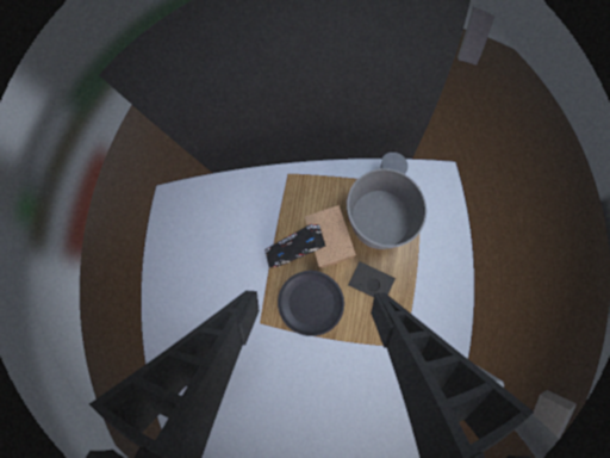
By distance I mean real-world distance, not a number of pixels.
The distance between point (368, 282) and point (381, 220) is 5.4 inches.
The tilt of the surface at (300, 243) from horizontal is 31°.
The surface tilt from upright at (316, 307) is 90°.
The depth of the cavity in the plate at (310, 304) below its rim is 0.4 inches.
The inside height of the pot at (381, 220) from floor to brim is 3.2 inches.
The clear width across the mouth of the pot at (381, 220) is 5.7 inches.
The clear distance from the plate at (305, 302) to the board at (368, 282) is 0.6 inches.
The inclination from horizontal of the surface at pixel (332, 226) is 0°.
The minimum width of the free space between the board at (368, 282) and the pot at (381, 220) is 1.4 inches.
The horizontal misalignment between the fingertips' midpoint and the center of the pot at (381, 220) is 6.7 inches.
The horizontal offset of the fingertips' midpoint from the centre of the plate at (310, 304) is 2.7 inches.
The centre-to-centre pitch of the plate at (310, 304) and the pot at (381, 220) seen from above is 9.4 inches.
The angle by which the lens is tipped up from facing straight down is 17°.
